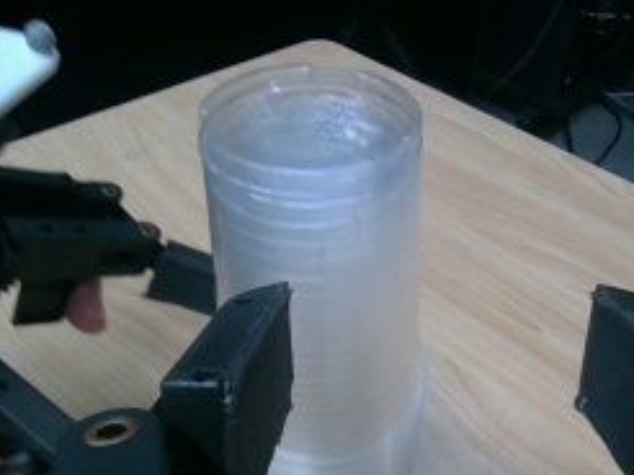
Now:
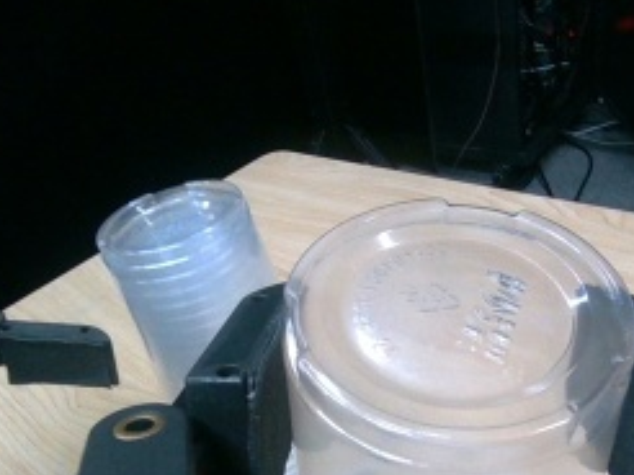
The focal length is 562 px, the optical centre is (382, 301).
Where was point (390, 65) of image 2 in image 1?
out of view
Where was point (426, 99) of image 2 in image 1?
[475, 16]
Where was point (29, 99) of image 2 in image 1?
out of view
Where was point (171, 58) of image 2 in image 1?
out of view
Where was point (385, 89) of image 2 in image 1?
out of view
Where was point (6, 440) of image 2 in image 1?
out of view
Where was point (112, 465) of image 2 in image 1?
on the gripper
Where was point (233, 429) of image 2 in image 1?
on the gripper
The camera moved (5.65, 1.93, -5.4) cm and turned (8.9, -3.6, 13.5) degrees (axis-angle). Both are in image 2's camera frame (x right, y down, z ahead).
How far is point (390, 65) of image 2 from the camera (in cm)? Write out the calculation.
Same point in image 1: out of view, so can't triangulate
Estimated depth ≈ 155.9 cm
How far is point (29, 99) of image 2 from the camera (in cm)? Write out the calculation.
Same point in image 1: out of view, so can't triangulate
Estimated depth ≈ 104.8 cm
